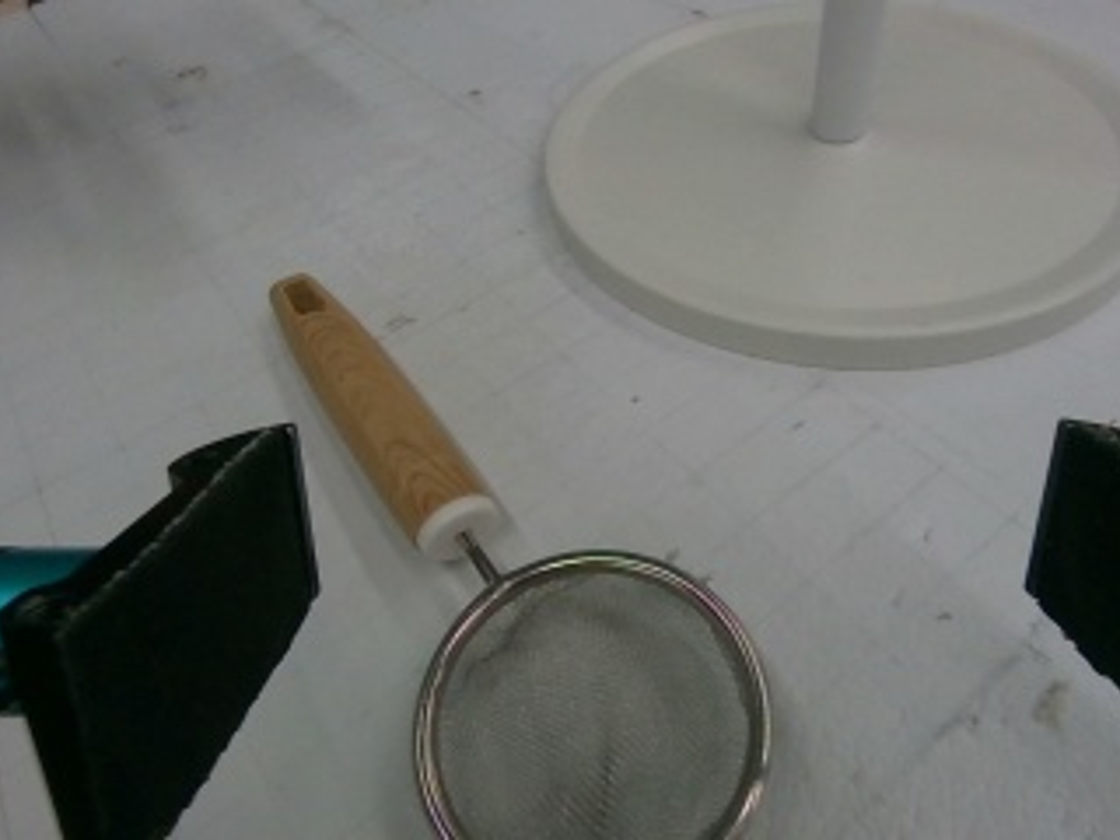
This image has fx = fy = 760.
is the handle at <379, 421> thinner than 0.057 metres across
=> yes
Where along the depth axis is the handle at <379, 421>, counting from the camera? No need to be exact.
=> Estimated at 8 inches.
